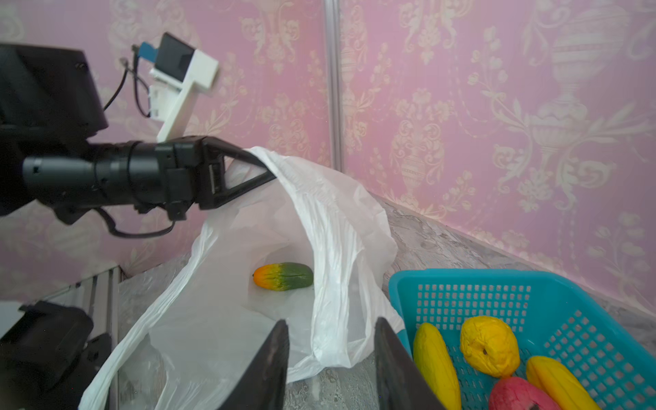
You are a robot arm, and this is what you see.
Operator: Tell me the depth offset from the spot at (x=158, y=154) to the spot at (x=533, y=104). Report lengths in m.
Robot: 0.259
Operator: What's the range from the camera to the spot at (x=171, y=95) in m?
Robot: 0.214
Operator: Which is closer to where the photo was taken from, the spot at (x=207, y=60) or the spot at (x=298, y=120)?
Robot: spot at (x=207, y=60)
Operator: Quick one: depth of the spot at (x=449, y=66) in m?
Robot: 0.545
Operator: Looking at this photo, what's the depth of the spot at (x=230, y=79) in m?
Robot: 0.618
